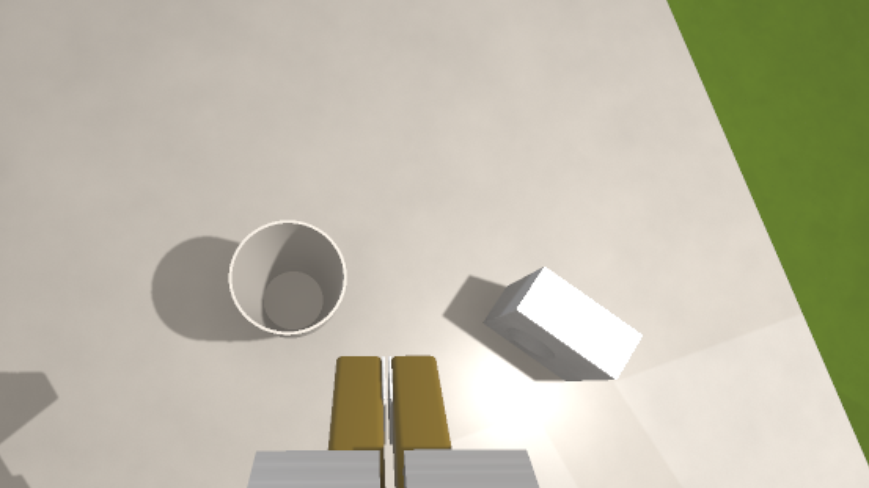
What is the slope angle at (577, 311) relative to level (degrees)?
Approximately 0°.
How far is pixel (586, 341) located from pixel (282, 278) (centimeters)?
Approximately 17.5cm.
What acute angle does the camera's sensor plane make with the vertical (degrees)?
Approximately 72°.
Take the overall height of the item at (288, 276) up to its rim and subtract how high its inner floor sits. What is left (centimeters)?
Approximately 7.6cm.
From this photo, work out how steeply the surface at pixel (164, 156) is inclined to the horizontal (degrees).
Approximately 0°.
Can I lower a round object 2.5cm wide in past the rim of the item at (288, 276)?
Yep.
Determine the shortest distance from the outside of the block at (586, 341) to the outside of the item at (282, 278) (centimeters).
Approximately 9.0cm.
